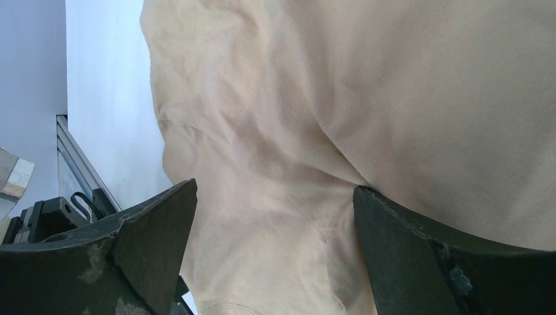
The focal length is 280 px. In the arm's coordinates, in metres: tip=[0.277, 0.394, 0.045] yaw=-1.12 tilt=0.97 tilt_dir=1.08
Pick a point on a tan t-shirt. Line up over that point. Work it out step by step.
Tan t-shirt: pixel (323, 96)
Going straight down, the gripper lands at: (301, 182)
Error right in the image ~ 0.015 m
Error up in the image ~ 0.049 m
Image right, in the arm's axes = (cos(yaw), sin(yaw)) = (cos(-1.12), sin(-1.12)) = (0.436, -0.900)
Image up, in the arm's axes = (-sin(yaw), cos(yaw)) = (0.900, 0.436)
Move = error right * image right + error up * image up = 0.015 * (0.436, -0.900) + 0.049 * (0.900, 0.436) = (0.051, 0.008) m
Target = tip + move = (0.277, 0.394) + (0.051, 0.008) = (0.328, 0.402) m
Distance to move = sqrt(0.051**2 + 0.008**2) = 0.052 m
Lined up to begin with (within 0.02 m)? 0.052 >= 0.02, so no
